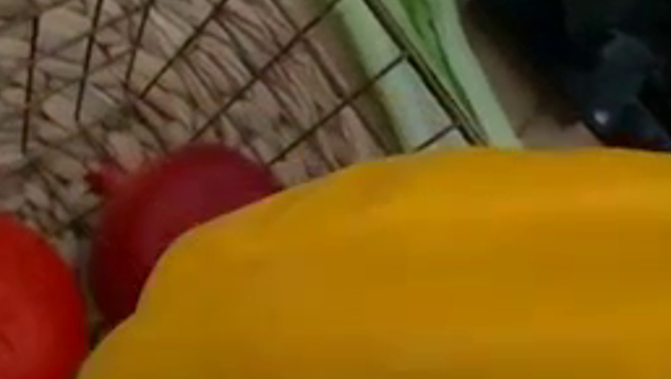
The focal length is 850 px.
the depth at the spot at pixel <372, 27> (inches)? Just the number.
17.1
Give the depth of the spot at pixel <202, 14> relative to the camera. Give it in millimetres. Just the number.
403
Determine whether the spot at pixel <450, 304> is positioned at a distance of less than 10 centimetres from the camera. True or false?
True
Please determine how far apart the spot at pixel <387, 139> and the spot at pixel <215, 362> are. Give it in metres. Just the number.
0.370
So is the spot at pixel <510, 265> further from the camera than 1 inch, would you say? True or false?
True
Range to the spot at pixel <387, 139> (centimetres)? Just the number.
43.6
